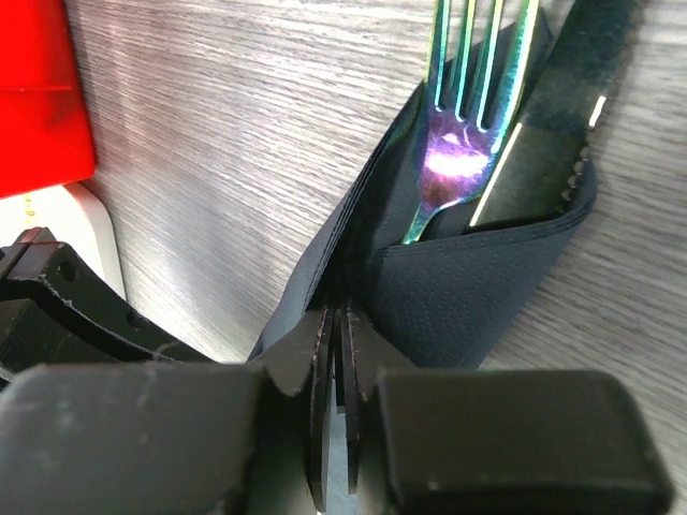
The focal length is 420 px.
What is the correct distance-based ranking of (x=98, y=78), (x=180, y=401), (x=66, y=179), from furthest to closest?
(x=66, y=179), (x=98, y=78), (x=180, y=401)

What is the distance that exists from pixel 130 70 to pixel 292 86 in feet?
0.38

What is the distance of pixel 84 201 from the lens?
281 millimetres

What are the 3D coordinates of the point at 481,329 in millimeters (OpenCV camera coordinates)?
(36, 19, 110)

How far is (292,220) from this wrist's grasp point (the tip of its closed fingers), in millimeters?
37

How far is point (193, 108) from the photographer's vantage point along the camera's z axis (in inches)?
7.02

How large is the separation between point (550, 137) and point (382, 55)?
5.0cm

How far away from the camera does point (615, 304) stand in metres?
0.09

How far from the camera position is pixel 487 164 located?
9.7cm

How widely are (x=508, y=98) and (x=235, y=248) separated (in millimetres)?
137

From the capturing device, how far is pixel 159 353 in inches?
6.59

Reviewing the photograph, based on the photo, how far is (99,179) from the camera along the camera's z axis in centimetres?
28.0

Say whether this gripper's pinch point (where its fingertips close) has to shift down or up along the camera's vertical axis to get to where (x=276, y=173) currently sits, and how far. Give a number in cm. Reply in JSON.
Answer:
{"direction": "up", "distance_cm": 4.9}

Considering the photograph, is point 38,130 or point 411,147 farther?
point 38,130

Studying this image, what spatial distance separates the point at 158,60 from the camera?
0.604 ft

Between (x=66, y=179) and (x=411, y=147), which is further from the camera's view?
(x=66, y=179)

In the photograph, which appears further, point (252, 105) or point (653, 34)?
point (252, 105)

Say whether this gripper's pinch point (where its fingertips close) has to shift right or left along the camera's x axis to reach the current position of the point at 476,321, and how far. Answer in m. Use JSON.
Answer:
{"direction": "right", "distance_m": 0.037}

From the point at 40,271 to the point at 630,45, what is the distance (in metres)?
0.17

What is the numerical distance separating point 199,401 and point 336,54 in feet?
0.37

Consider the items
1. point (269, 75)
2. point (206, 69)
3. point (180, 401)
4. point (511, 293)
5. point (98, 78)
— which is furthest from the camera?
point (98, 78)

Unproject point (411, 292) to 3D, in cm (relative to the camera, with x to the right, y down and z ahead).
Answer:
(1.9, 1.0, 12.0)

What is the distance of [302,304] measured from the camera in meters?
0.15

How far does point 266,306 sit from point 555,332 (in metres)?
0.12

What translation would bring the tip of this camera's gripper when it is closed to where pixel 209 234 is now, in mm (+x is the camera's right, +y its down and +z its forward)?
(-63, -29, 55)

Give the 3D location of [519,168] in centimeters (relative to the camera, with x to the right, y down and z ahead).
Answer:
(3.9, -2.0, 9.3)

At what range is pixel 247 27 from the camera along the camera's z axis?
141 millimetres
